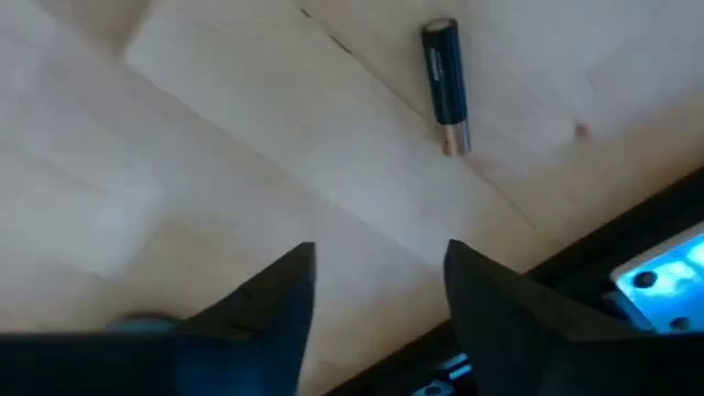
Looking at the single battery seen at (446, 86) and the surface at (161, 314), the camera sits closer to the single battery seen at (446, 86).
The vector from the single battery seen at (446, 86) to the surface at (81, 288) has a length of 20.2 centimetres.
The distance from the camera to the surface at (524, 186) is 16.4 centimetres.
Relative to the camera, the surface at (432, 24) sits at a depth of 11.3 centimetres.
The range from the camera to the surface at (620, 242) is 17.8 centimetres.
